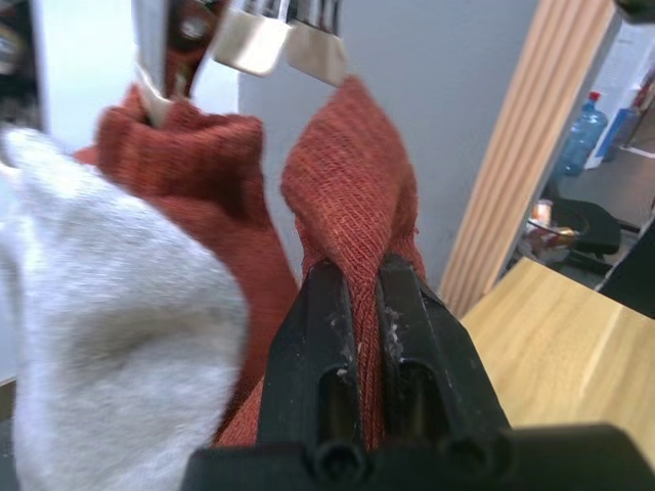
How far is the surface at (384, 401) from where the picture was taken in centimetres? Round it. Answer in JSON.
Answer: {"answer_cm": 7}
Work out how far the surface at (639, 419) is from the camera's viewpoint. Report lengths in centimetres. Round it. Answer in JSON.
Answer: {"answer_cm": 32}
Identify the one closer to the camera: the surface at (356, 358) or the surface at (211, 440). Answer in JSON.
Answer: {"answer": "surface at (356, 358)"}
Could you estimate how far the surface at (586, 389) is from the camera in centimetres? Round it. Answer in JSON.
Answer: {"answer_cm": 34}
